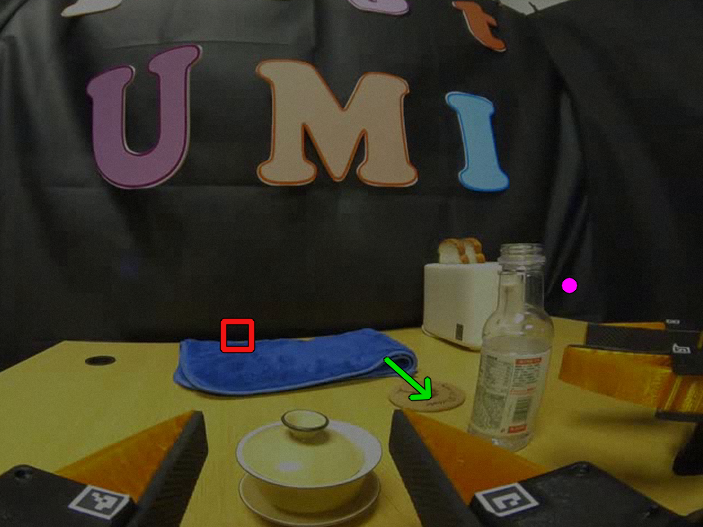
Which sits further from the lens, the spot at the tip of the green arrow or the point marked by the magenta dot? the point marked by the magenta dot
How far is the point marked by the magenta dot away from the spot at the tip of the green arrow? 61.4 cm
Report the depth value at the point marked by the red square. 67.2 cm
